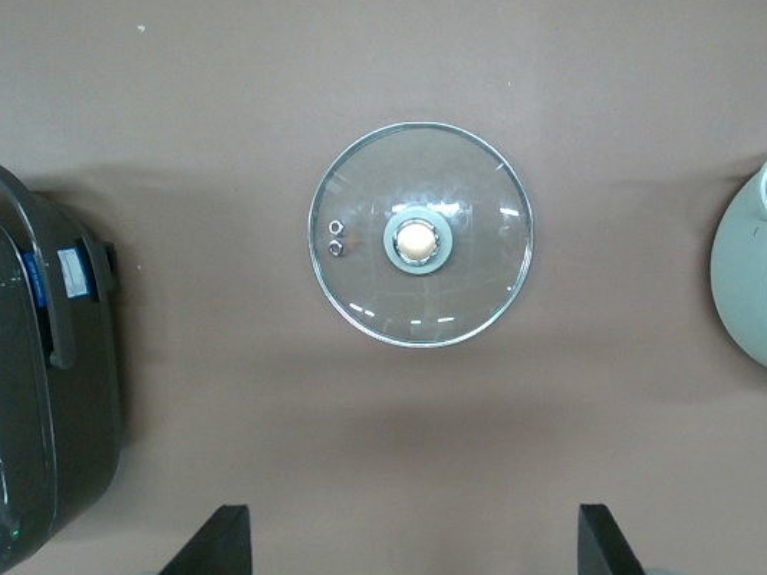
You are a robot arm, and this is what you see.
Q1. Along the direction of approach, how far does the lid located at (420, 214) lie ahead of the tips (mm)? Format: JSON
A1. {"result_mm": 418}

